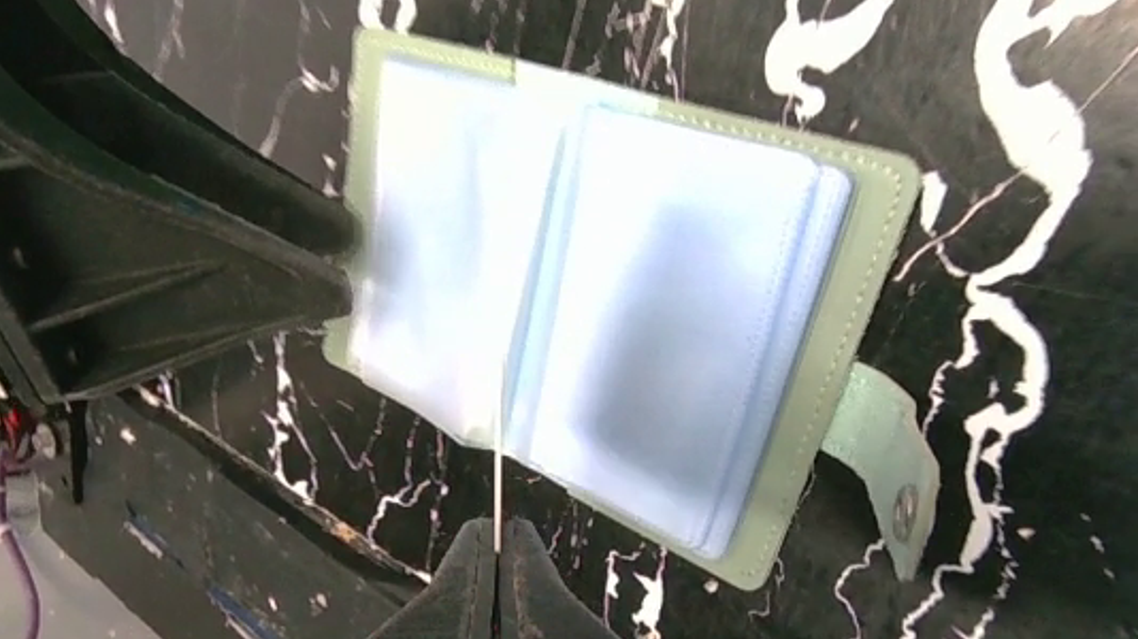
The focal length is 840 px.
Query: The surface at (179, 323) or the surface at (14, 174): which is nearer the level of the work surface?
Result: It's the surface at (179, 323).
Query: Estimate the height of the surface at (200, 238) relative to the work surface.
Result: Its height is 2.5 in.
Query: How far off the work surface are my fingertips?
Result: The tips are 3.1 in up.
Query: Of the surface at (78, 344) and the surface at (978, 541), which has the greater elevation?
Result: It's the surface at (78, 344).
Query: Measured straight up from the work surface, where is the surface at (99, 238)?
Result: Its height is 3.2 in.
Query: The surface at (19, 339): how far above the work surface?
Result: It's 4.0 in up.
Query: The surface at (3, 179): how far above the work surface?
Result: It's 3.9 in up.
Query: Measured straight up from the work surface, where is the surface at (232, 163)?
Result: It's 1.7 in up.
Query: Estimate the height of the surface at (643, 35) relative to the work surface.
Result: Its height is 0.0 in.
